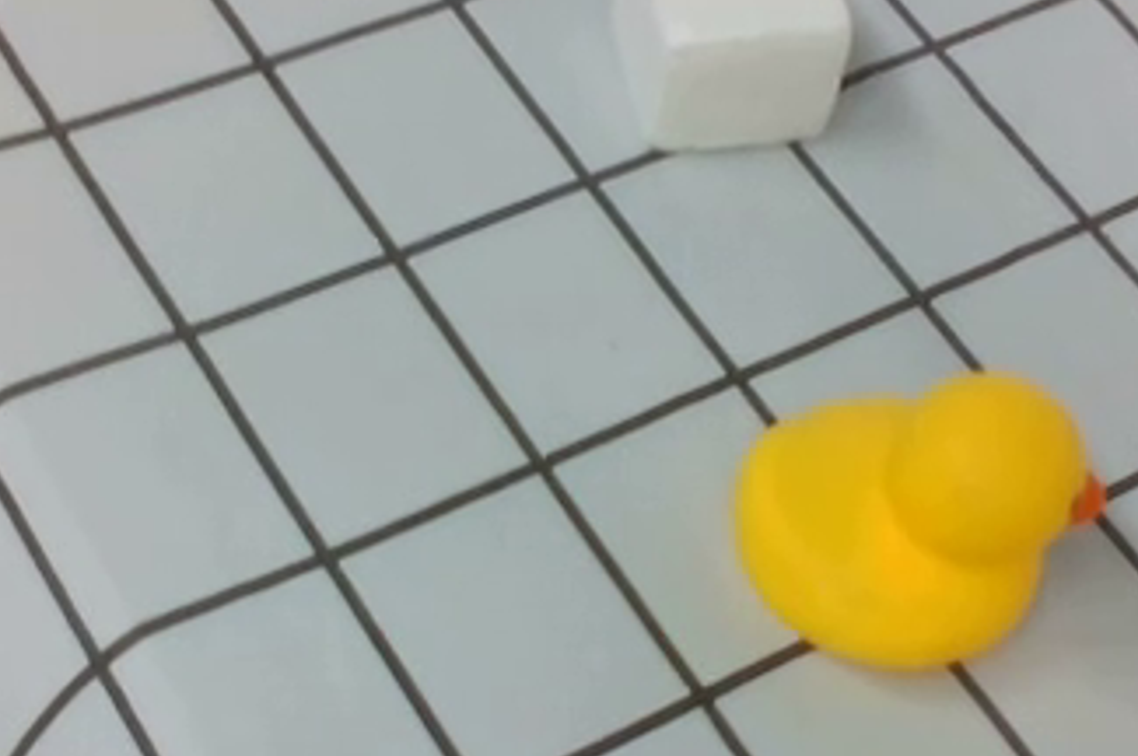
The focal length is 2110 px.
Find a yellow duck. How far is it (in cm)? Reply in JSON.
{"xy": [891, 519], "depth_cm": 32.8}
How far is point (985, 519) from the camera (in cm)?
31.7
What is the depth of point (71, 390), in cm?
35.1
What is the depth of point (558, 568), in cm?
34.6
